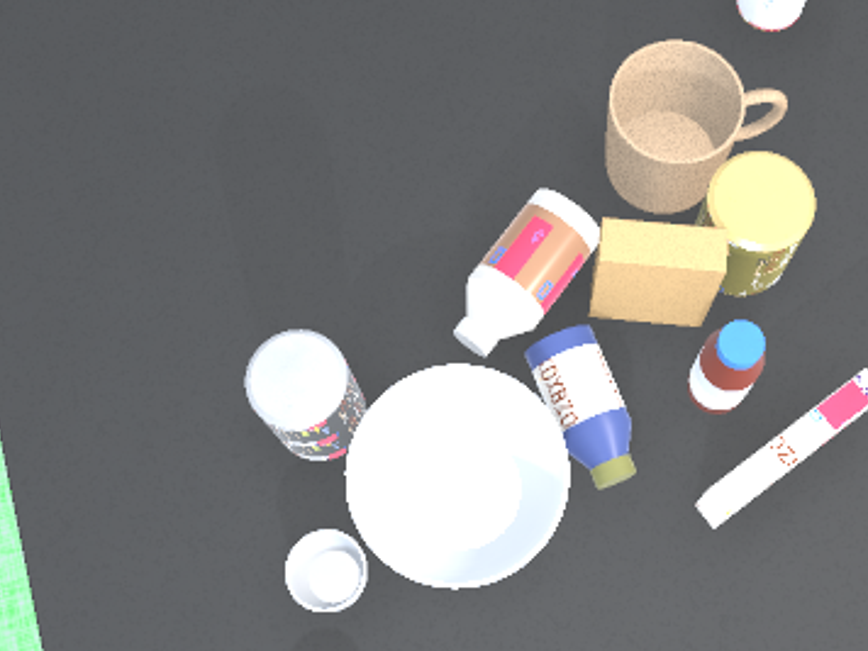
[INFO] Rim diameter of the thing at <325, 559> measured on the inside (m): 0.050
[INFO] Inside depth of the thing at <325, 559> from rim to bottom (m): 0.043
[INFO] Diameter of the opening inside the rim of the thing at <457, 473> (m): 0.142
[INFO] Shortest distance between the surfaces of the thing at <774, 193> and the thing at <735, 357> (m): 0.049
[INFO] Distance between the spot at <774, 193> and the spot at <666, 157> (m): 0.141
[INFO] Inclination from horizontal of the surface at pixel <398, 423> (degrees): 65
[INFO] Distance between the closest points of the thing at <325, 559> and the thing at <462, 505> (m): 0.013
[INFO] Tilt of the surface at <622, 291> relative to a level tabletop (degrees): 90
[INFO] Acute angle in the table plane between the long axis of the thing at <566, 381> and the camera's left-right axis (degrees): 69
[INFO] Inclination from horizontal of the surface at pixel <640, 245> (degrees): 0
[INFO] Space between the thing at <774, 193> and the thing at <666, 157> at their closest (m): 0.008
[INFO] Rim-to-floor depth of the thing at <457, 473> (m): 0.066
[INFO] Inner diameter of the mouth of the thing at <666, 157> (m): 0.090
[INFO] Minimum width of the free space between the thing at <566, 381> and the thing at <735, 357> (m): 0.051
